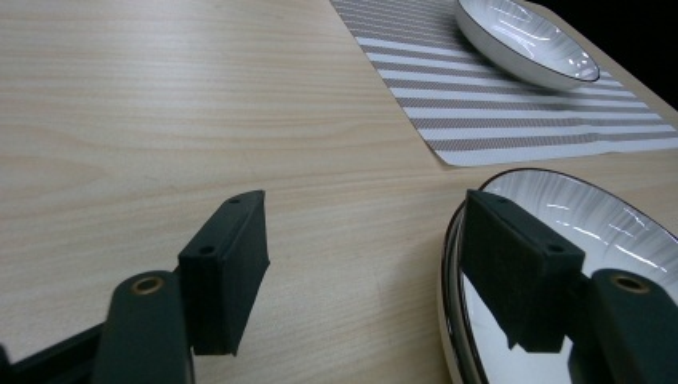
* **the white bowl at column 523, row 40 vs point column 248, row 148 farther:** The white bowl at column 523, row 40
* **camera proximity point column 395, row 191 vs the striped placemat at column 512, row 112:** Point column 395, row 191
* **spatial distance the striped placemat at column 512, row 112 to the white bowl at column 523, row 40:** 0.189 m
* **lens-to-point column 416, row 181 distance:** 0.213 m
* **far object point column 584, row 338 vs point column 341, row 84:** Point column 341, row 84
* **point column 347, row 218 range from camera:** 0.177 m
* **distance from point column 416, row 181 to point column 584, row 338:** 0.152 m
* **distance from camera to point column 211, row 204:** 0.155 m
